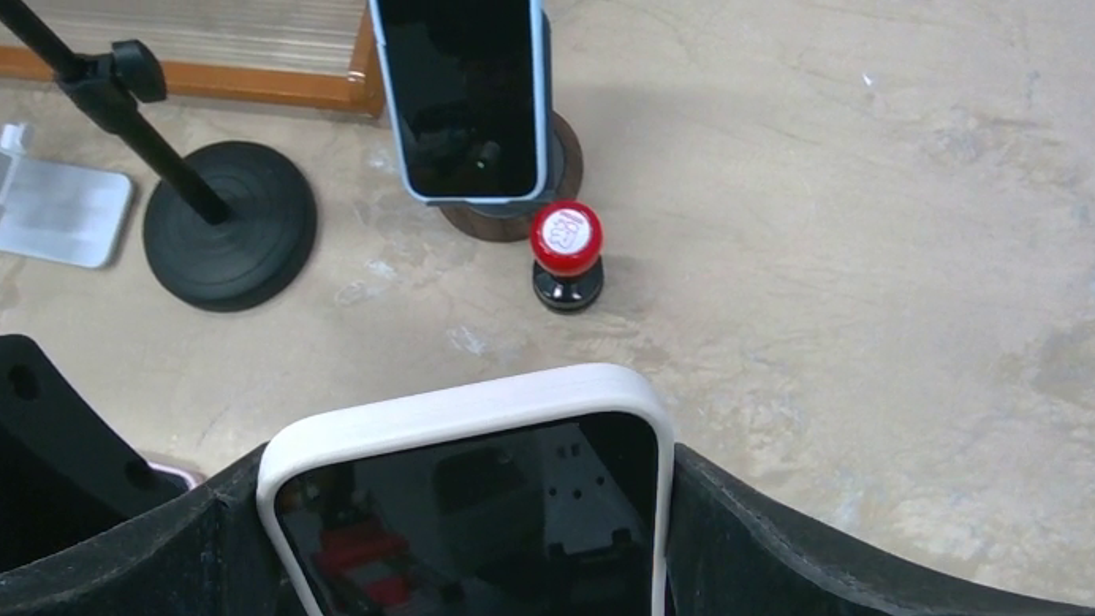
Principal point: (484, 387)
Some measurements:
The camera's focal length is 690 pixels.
Determine the vector, in m, from the camera's origin to the red knob, with components along x forward, y left, z up. [0.331, -0.040, 0.076]
Provide the 3D position vector of the phone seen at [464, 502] in the camera's frame, axes x forward, y left, z up, in m. [0.122, 0.004, -0.020]
